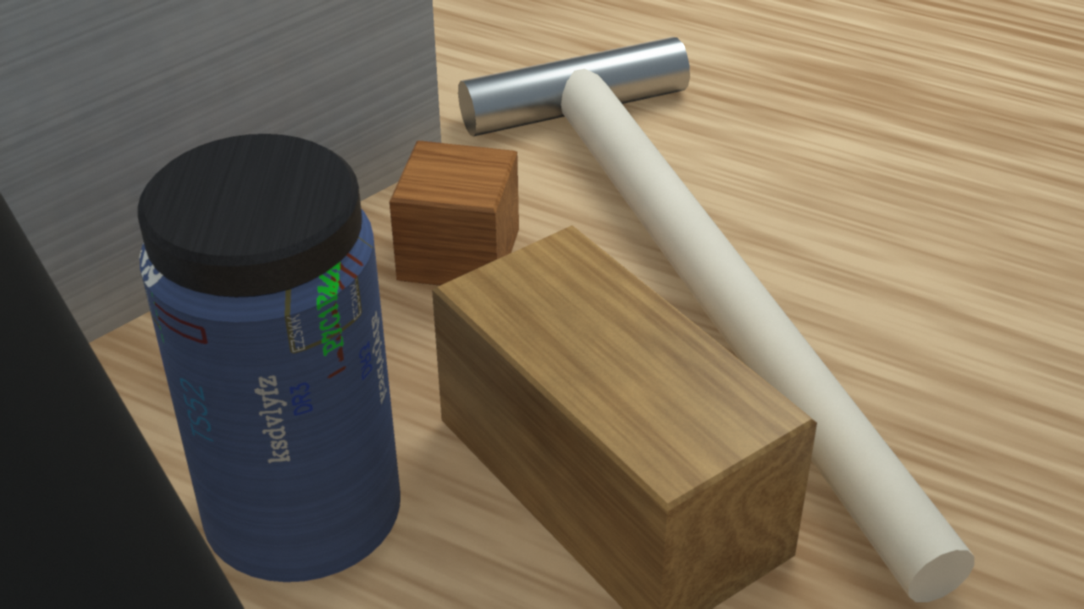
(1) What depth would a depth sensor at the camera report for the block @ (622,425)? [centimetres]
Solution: 45.0 cm
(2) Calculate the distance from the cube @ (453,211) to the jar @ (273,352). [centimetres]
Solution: 17.5 cm
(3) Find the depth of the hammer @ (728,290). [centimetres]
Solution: 56.6 cm
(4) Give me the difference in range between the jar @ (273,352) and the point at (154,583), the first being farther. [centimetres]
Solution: 18.0 cm
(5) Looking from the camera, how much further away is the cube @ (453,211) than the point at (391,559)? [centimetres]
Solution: 8.1 cm
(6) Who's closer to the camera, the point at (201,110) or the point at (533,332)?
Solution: the point at (533,332)
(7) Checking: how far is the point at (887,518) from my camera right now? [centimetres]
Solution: 48.0 cm
